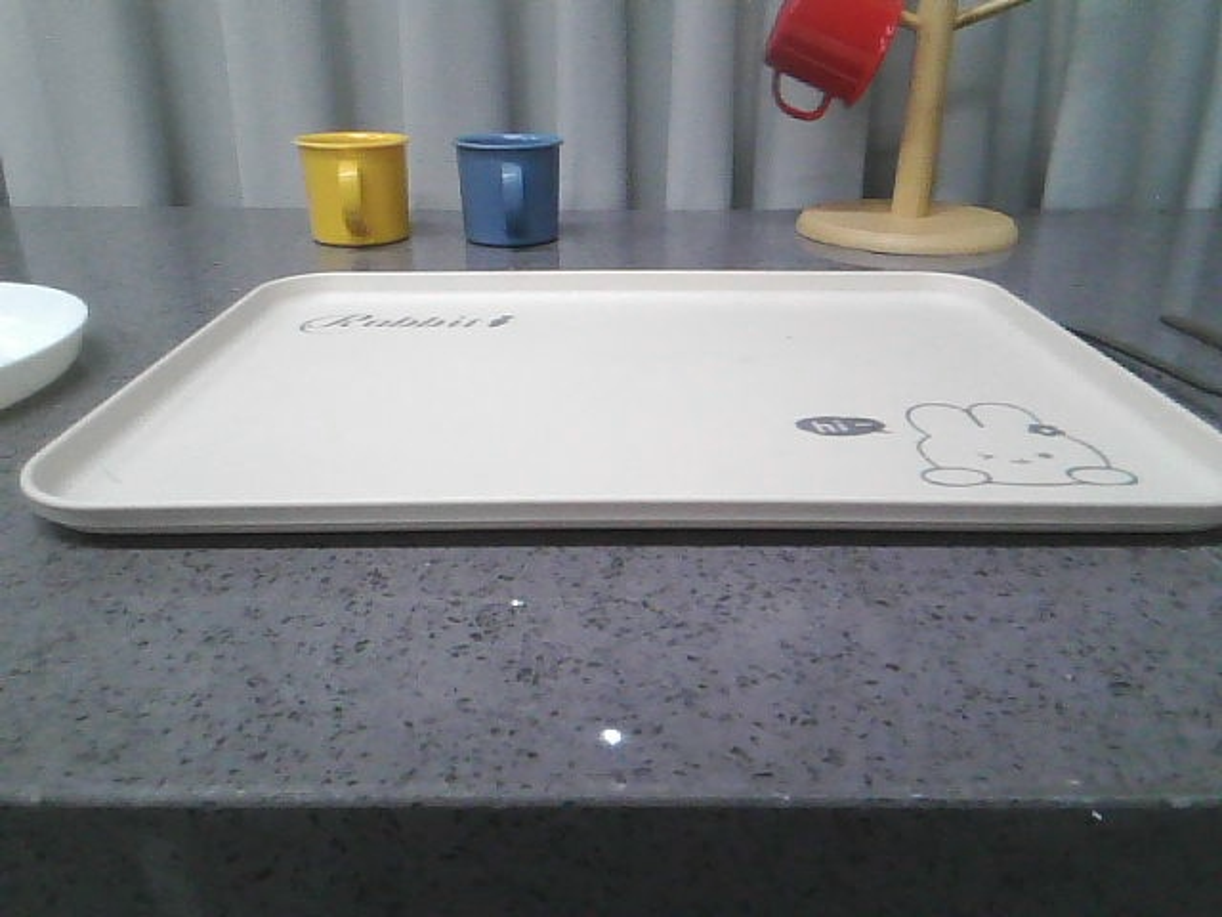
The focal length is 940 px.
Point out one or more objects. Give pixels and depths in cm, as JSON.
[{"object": "white round plate", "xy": [41, 327], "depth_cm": 45.0}, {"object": "red mug", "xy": [841, 46], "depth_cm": 60.5}, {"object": "blue mug", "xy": [510, 180], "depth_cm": 60.5}, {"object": "wooden mug tree stand", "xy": [913, 224], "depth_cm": 66.3}, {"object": "cream rabbit serving tray", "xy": [1081, 434], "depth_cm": 34.3}, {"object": "yellow mug", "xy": [356, 182], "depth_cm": 60.5}]
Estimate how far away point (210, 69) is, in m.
0.799
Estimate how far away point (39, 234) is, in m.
0.787
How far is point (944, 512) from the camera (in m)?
0.264
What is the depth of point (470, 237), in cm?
63.9
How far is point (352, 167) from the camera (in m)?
0.609
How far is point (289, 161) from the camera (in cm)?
76.1
